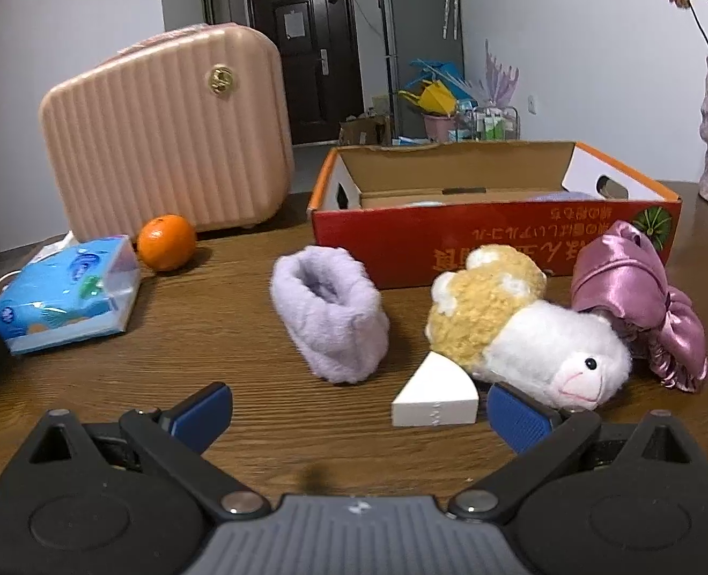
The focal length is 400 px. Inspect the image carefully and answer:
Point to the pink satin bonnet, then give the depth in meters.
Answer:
(626, 293), 0.176 meters

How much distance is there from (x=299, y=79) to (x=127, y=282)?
4549 mm

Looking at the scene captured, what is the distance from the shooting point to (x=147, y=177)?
0.406 meters

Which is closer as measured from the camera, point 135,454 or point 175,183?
point 135,454

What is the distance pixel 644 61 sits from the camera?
0.768 m

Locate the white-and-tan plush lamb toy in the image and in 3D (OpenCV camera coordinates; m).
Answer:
(524, 336), at (0.085, 0.024, 0.186)

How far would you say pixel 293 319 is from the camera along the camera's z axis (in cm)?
23.2

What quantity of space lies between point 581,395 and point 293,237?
0.337 m

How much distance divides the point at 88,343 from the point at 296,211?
0.299 meters

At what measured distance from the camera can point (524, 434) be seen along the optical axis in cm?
10.7

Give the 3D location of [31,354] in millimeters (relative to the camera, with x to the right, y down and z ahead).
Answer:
(-307, 64, 287)

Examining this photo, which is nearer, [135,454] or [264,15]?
[135,454]

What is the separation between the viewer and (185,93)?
361 millimetres

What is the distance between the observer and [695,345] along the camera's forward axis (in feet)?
0.550

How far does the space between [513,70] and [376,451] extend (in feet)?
6.890

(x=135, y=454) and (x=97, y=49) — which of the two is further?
(x=97, y=49)

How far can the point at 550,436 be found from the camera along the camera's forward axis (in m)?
0.079

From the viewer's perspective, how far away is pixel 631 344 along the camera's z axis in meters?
0.206

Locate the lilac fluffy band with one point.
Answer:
(331, 315)

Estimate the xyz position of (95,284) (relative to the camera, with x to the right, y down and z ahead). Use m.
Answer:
(-0.212, -0.002, 0.281)
